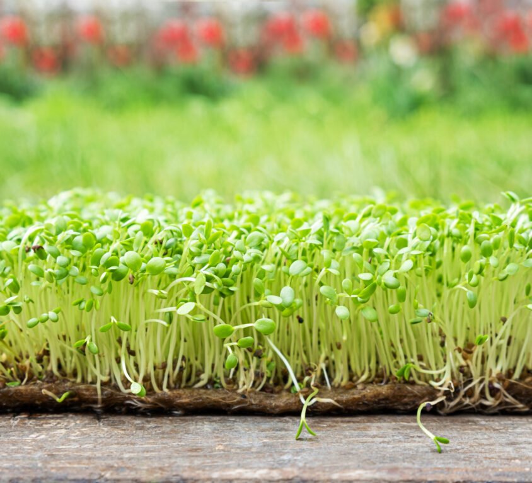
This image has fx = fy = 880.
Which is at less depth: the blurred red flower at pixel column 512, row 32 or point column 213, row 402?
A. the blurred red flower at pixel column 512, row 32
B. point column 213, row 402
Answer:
B.
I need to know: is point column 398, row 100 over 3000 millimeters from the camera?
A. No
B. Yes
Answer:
A.
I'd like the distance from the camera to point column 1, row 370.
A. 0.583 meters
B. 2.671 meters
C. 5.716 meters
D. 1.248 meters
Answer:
A.
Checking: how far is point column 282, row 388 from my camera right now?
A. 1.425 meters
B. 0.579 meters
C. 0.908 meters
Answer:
B.
